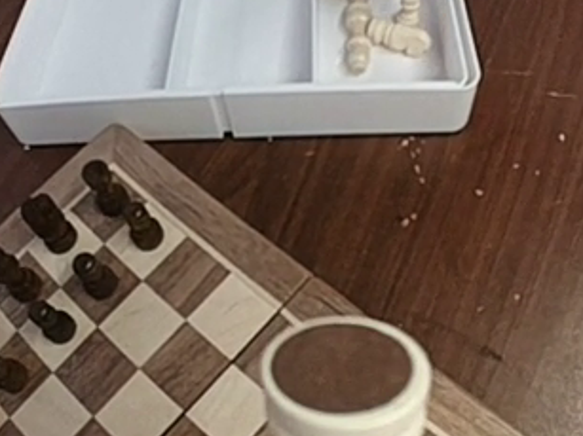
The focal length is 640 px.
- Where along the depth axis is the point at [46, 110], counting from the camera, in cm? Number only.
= 33.6
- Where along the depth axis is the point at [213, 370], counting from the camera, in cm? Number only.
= 27.3
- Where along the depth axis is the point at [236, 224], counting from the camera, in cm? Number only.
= 30.5
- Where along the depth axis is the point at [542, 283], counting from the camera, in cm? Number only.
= 30.3
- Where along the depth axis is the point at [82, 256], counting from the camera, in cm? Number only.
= 27.5
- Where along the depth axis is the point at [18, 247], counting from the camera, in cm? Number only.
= 31.0
